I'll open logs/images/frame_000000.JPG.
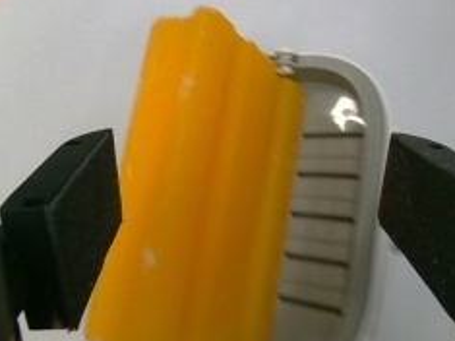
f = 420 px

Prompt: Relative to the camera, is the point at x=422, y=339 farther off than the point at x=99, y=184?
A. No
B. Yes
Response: B. Yes

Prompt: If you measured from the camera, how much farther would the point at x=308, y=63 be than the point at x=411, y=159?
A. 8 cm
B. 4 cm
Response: A. 8 cm

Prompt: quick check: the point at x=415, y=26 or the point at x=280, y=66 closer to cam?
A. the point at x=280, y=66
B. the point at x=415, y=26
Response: A. the point at x=280, y=66

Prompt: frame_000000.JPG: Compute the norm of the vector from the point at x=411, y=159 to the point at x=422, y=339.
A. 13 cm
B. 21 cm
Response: A. 13 cm

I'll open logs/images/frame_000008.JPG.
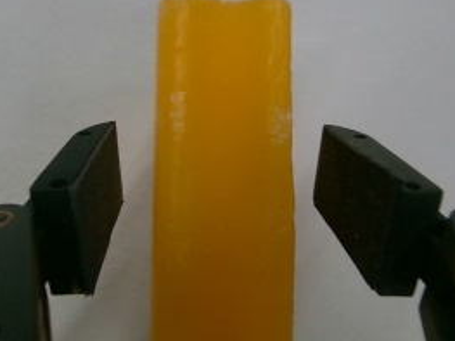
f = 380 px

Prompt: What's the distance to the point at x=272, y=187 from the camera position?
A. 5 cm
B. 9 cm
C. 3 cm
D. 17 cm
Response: B. 9 cm

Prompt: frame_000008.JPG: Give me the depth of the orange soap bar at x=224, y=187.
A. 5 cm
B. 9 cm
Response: B. 9 cm

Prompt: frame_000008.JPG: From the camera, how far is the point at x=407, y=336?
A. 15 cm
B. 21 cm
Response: A. 15 cm

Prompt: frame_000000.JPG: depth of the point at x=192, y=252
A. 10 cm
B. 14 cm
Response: B. 14 cm

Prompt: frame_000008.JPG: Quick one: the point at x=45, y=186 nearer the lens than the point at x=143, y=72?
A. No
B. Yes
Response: B. Yes

